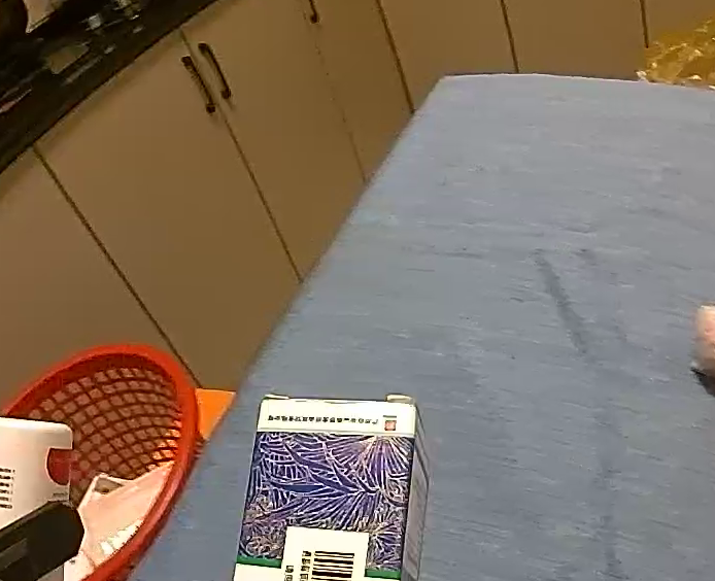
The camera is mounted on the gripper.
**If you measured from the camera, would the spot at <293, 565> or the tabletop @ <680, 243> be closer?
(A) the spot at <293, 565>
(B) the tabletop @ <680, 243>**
(A) the spot at <293, 565>

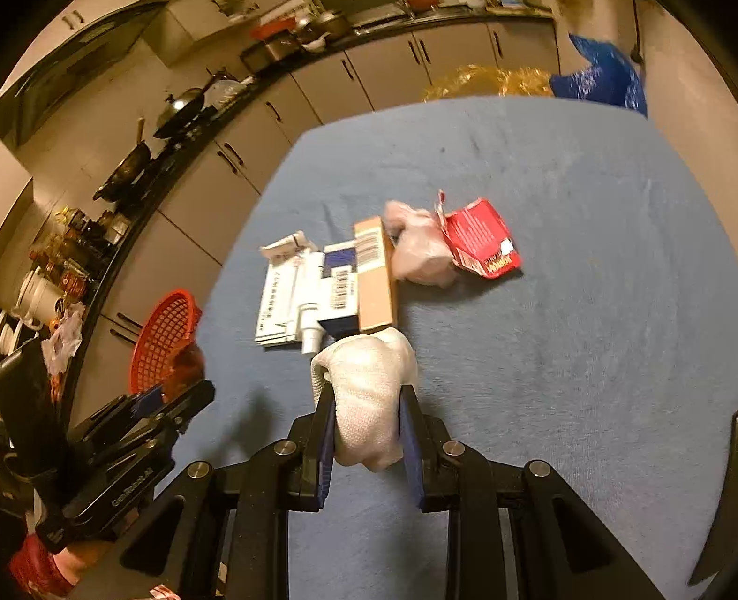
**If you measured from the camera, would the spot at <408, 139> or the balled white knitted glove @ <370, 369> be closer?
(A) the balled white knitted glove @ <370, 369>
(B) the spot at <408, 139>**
(A) the balled white knitted glove @ <370, 369>

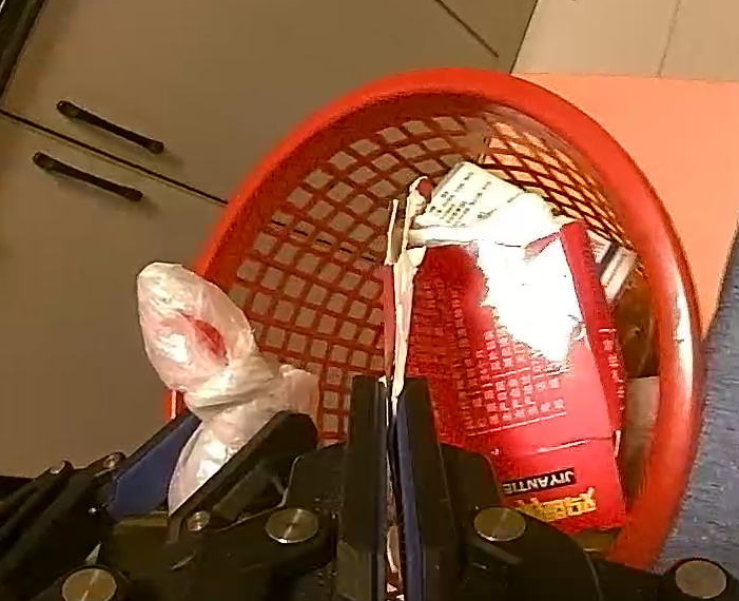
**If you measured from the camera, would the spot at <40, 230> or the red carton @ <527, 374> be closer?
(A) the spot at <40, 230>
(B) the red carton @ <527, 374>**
(B) the red carton @ <527, 374>

